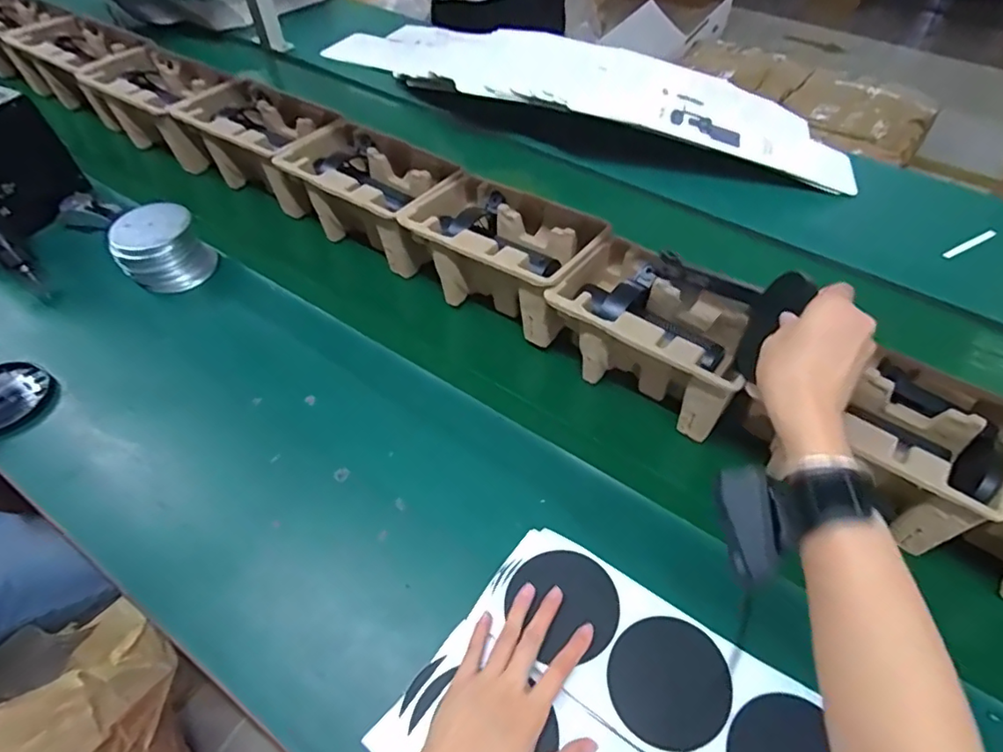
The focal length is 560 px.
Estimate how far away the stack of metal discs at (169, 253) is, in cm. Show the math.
Opposite edges: (133, 208), (188, 291)
Real size ≈ 12.9 cm
Size in pixels = √((188 − 133)² + (291 − 208)²) = 100 px
Depth = focal length × real size / size in pixels = 560 × 12.9 / 100 = 72.2 cm
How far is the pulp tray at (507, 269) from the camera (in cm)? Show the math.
Opposite edges: (401, 221), (609, 231)
Real size ≈ 26.1 cm
Size in pixels = √((609 − 401)² + (231 − 221)²) = 208 px
Depth = focal length × real size / size in pixels = 560 × 26.1 / 208 = 70.3 cm
